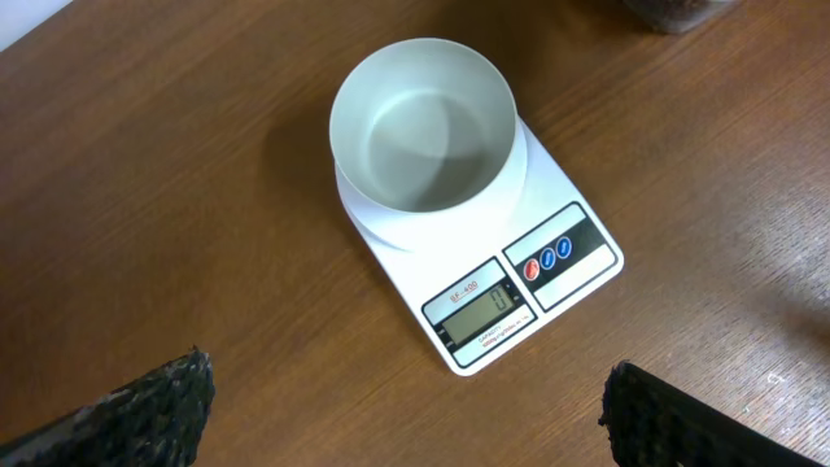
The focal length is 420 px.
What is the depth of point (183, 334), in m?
0.345
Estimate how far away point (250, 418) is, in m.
0.328
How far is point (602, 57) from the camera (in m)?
0.355
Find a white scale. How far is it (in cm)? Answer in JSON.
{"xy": [488, 291], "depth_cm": 31.0}
